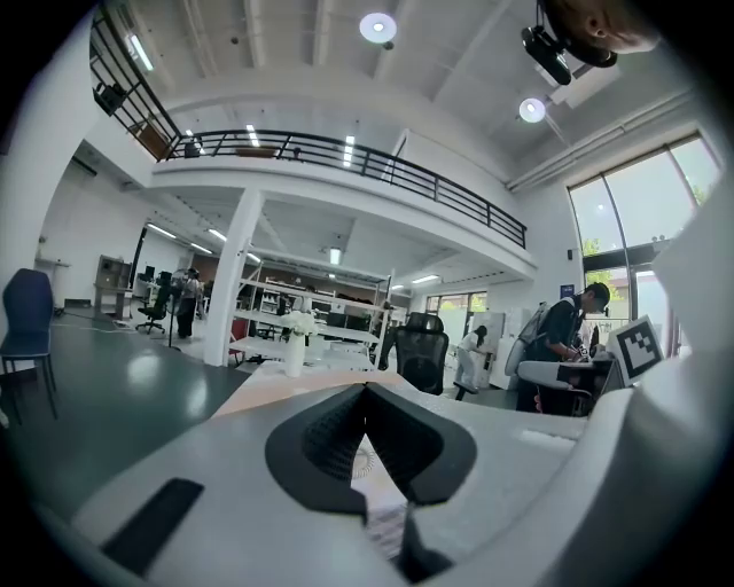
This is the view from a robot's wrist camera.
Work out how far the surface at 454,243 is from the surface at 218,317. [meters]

They're about 3.369m apart.

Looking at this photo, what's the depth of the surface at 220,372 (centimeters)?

That's 159.4cm.

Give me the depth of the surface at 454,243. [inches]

The depth is 94.8in.

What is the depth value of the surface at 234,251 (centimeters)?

Close to 178.5cm.

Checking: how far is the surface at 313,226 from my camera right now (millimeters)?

Looks like 3375mm.

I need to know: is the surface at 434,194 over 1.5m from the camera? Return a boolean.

true

